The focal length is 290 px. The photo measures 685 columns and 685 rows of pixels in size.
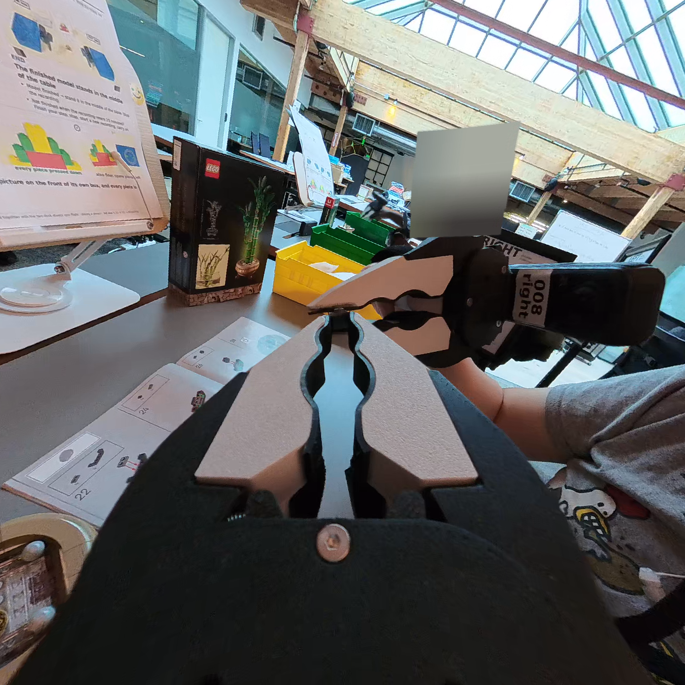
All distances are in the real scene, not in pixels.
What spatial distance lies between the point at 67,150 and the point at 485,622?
51.9 cm

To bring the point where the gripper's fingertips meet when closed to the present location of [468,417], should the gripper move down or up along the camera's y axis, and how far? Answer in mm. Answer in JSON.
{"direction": "down", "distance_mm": 35}

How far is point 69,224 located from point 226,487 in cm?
43.5

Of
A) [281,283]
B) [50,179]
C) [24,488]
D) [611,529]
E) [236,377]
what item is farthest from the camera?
[281,283]

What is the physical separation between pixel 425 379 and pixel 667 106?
8.45m

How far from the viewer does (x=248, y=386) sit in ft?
0.30

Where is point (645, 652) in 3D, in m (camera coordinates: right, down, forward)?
(0.218, 0.223, 0.207)

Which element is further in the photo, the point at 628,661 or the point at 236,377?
the point at 236,377

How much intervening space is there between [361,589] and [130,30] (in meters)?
6.25

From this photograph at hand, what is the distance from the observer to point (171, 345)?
0.43 meters

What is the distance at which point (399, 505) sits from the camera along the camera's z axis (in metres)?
0.06

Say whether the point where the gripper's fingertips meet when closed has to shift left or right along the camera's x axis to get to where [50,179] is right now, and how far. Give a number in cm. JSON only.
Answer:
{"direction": "left", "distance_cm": 32.2}

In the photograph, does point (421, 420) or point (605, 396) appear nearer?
point (421, 420)

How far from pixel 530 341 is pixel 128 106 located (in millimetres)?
1403

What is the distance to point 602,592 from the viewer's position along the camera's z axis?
245 mm

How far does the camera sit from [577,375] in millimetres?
3284

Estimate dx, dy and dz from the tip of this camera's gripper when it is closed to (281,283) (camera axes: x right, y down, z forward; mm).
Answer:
(-147, -128, 545)

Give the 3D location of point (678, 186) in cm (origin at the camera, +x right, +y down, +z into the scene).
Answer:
(570.6, -265.8, 488.2)

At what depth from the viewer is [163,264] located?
2.091 ft

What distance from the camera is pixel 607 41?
4701 millimetres

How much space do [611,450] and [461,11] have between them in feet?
22.46

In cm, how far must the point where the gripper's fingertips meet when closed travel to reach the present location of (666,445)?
34.7

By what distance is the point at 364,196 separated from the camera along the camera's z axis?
116.83 inches

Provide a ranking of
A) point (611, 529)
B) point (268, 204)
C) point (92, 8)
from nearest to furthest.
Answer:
point (611, 529), point (92, 8), point (268, 204)

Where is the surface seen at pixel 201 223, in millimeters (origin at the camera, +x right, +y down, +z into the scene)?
(-233, -196, 472)

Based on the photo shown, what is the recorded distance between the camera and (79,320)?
407mm

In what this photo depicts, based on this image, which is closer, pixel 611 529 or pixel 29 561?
pixel 29 561
